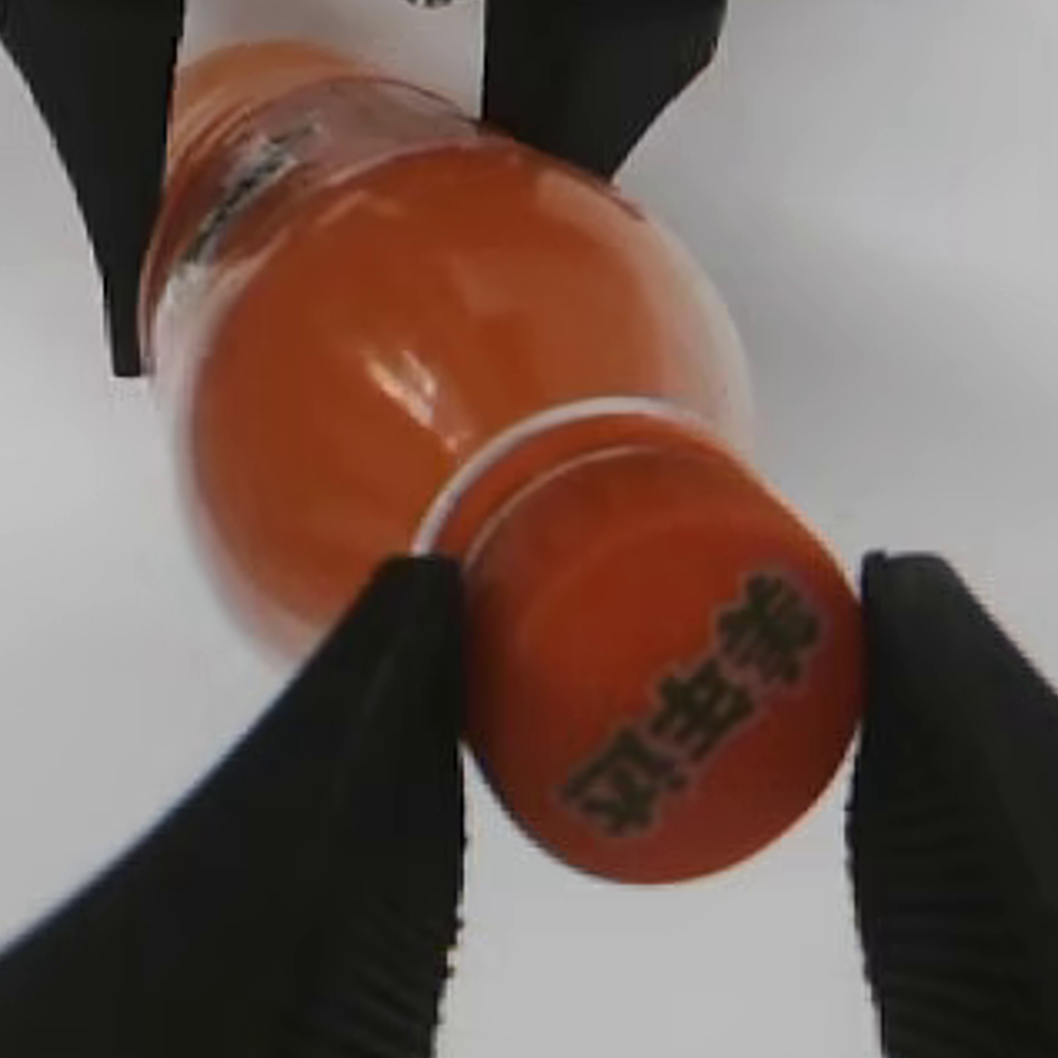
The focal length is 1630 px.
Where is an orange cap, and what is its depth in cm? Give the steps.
Pixel: (662, 629)
Endpoints: (664, 435), (664, 882)
Span in the image = 882 − 435 = 447 px
True span ≈ 3.1 cm
Depth = focal length × true span / span in the image = 1630 × 3.1 / 447 = 11.3 cm
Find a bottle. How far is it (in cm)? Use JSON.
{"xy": [425, 342], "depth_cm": 14.7}
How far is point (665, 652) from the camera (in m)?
0.110
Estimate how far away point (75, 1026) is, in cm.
6.7
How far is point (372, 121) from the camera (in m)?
0.199
